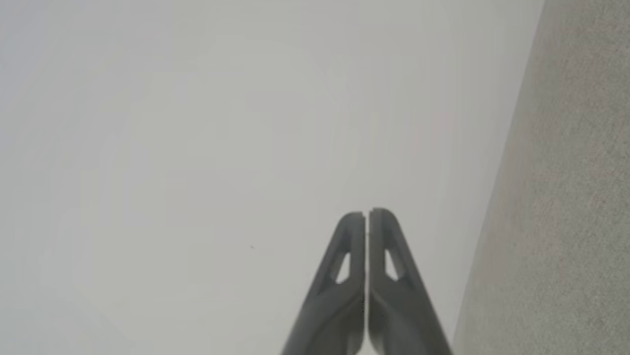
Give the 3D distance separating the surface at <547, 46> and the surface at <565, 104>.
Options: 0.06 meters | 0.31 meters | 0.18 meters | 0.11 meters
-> 0.06 meters
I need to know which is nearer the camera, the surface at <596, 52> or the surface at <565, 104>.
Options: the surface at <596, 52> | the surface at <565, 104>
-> the surface at <596, 52>
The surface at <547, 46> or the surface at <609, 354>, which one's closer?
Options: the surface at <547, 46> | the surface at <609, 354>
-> the surface at <609, 354>
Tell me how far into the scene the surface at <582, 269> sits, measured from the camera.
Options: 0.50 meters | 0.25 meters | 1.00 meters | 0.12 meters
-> 0.25 meters
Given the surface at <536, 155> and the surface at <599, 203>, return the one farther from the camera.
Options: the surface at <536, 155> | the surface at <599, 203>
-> the surface at <536, 155>
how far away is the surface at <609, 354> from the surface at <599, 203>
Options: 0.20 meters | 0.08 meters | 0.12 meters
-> 0.08 meters
